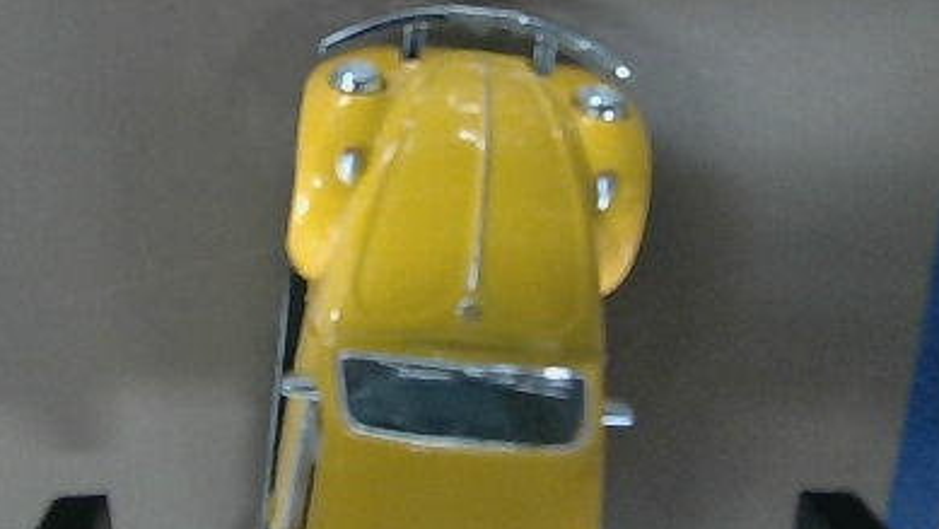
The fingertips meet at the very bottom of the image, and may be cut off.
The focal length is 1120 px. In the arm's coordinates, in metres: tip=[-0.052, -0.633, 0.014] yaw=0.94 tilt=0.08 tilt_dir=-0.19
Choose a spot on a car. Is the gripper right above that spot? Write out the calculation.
Car: at (471, 189)
Spot straight below the gripper: (459, 516)
Offset right in the picture ~ 0.000 m
Offset up in the picture ~ 0.051 m
Picture right, in the arm's axes = (cos(yaw), sin(yaw)) = (cos(0.94), sin(0.94)) = (0.590, 0.808)
Picture up, in the arm's axes = (-sin(yaw), cos(yaw)) = (-0.808, 0.590)
Move = offset right * picture right + offset up * picture up = 0.000 * (0.590, 0.808) + 0.051 * (-0.808, 0.590) = (-0.041, 0.030) m
Target = tip + move = (-0.052, -0.633) + (-0.041, 0.030) = (-0.093, -0.603) m
Length of the move = sqrt((-0.041)**2 + 0.030**2) = 0.051 m
Lined up (within 0.02 m)? 0.051 >= 0.02, so no
